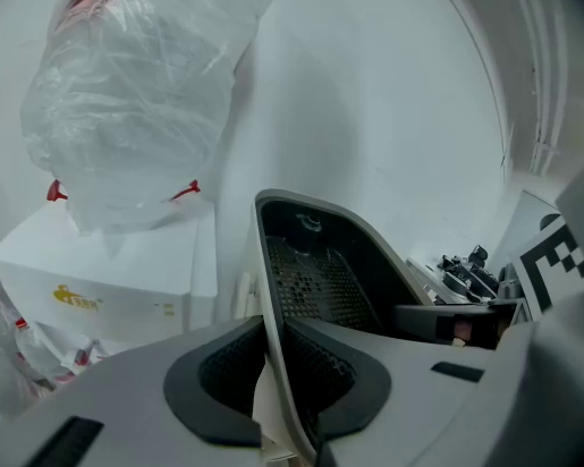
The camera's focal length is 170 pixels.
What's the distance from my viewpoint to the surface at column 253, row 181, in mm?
403 millimetres
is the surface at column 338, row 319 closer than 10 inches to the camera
yes
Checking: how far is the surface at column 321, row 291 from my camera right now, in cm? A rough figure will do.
19 centimetres
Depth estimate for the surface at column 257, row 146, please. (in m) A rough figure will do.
0.37 metres
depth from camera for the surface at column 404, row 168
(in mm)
568 millimetres
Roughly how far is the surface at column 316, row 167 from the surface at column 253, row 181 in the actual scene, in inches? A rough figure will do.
7 inches
